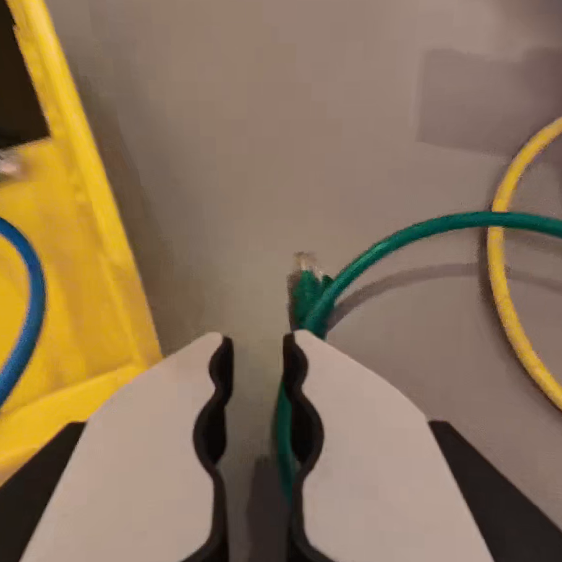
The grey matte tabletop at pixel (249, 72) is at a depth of 272 mm.
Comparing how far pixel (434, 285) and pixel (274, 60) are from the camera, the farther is pixel (274, 60).
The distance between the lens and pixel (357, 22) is 293 mm.
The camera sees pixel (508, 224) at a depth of 218 mm.
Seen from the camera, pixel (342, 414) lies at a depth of 93 mm.
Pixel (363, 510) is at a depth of 71 mm.
